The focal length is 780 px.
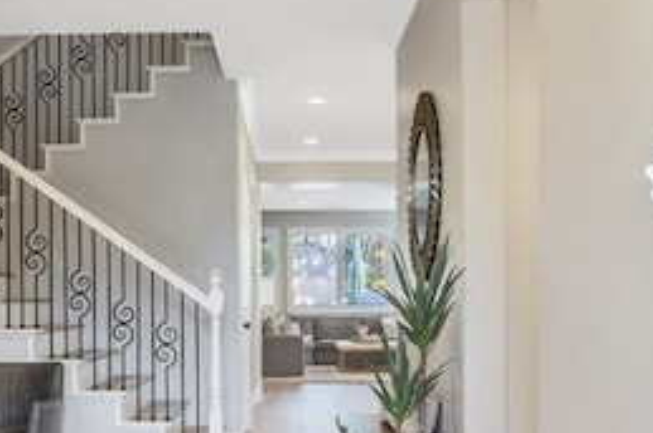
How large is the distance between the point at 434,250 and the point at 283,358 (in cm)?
807

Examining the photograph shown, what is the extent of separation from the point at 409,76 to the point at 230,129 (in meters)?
2.07

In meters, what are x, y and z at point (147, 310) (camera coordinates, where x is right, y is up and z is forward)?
(-1.48, -0.78, 6.30)

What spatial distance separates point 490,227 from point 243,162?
4.16 metres

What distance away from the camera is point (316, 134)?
8.65 metres

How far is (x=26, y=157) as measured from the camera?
22.1 ft

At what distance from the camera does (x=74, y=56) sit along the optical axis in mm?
6752

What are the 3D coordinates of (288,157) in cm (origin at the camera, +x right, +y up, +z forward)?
(-52, 74, 1021)

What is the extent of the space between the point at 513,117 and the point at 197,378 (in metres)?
3.67

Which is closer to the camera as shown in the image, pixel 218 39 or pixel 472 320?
pixel 472 320

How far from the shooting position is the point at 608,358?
185cm

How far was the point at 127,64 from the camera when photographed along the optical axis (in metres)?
6.70

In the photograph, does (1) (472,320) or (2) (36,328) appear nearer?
(1) (472,320)

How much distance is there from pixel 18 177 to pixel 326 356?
8087 millimetres

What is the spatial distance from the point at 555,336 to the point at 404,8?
2.82 meters

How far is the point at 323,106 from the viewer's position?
7.22 meters

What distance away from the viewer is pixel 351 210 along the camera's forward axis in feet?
46.7

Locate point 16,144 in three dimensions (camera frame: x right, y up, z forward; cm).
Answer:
(-273, 62, 673)

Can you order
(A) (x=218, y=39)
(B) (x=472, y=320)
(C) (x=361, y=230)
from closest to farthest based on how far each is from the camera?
1. (B) (x=472, y=320)
2. (A) (x=218, y=39)
3. (C) (x=361, y=230)

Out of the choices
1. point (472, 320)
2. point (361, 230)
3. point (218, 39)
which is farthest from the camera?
point (361, 230)

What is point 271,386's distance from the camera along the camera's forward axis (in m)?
10.7

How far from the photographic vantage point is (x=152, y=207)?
21.2 feet
